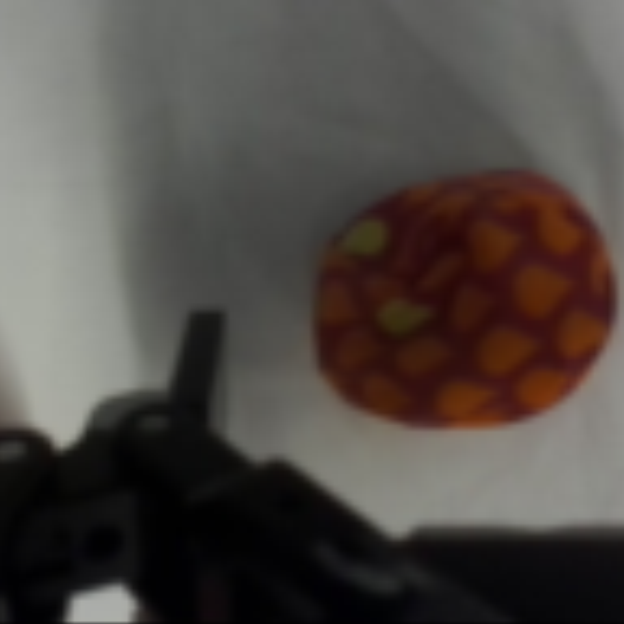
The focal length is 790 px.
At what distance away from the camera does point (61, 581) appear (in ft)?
0.342

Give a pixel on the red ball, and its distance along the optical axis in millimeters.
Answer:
(464, 295), 163 millimeters

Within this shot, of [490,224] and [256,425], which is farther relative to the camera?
[256,425]

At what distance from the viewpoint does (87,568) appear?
0.107m

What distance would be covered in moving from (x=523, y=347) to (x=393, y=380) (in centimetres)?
2.8

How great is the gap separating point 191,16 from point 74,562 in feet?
0.448

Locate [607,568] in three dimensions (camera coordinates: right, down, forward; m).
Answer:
(0.030, 0.026, 0.085)

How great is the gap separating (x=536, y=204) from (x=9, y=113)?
130 mm

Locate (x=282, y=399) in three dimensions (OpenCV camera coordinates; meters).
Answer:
(-0.008, 0.023, 0.214)

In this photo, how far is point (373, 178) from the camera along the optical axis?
0.202 meters

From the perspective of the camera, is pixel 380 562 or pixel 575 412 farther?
pixel 575 412

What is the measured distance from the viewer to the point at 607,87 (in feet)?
0.653

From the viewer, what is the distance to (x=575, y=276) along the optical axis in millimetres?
159

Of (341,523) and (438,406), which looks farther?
(438,406)

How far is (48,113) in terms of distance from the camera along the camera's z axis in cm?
19.4

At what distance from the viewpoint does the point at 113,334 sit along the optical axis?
0.208 meters

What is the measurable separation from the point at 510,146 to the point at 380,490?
0.325 feet

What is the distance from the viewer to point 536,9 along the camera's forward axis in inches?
7.63
